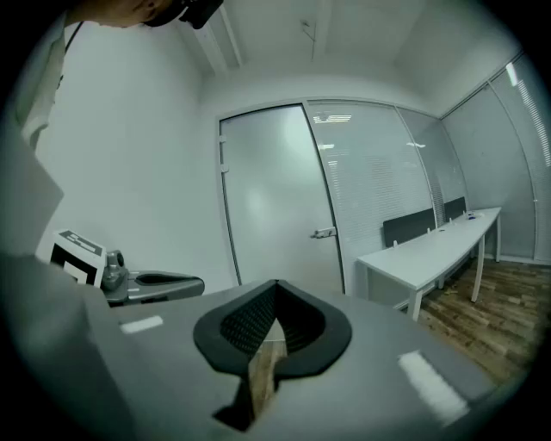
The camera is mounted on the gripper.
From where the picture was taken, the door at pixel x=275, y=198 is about 101 cm away.
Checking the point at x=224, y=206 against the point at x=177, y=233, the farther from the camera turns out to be the point at x=224, y=206.
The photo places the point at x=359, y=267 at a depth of 92 cm.
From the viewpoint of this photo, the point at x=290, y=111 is 105 cm away.
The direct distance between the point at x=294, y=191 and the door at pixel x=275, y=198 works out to 16 cm.
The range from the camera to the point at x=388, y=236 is 86 cm.
